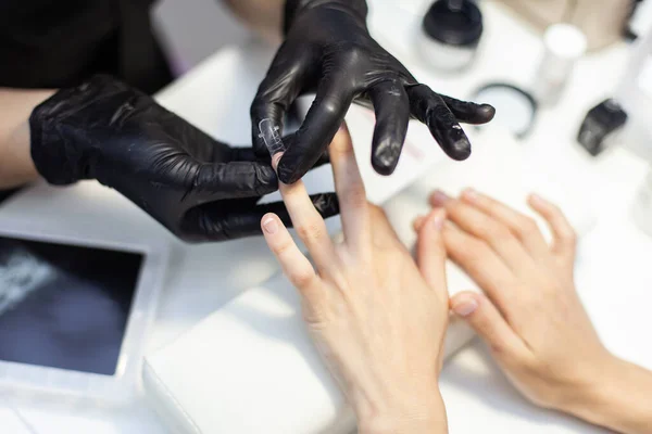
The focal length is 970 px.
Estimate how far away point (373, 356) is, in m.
0.532
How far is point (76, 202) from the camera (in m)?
0.637
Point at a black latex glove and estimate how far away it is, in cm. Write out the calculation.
Pixel: (155, 161)
Edges: (34, 111), (331, 215)
Apparent size = √((331 - 34)² + (215 - 111)²) = 315 px
True size ≈ 18.7 cm
Depth = focal length × true size / apparent size = 970 × 18.7 / 315 = 57.6 cm
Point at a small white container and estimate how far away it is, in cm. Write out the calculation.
Pixel: (558, 62)
Edges: (542, 103), (572, 25)
Apparent size = √((572 - 542)² + (103 - 25)²) = 84 px
True size ≈ 5.8 cm
Depth = focal length × true size / apparent size = 970 × 5.8 / 84 = 67.0 cm
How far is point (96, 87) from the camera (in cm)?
60.4
